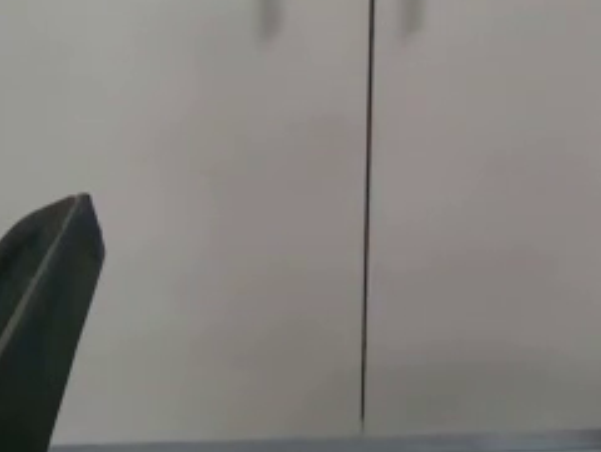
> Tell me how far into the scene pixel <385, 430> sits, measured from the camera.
743 millimetres
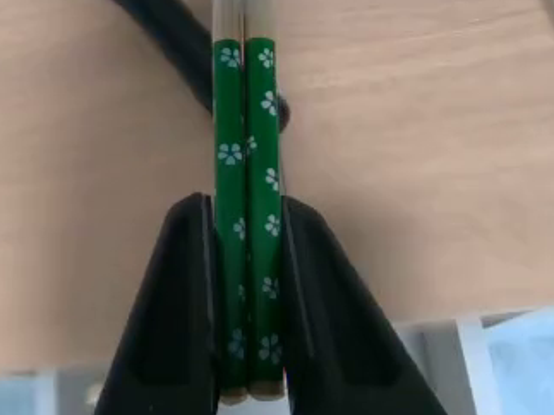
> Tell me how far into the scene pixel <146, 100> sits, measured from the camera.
208 millimetres
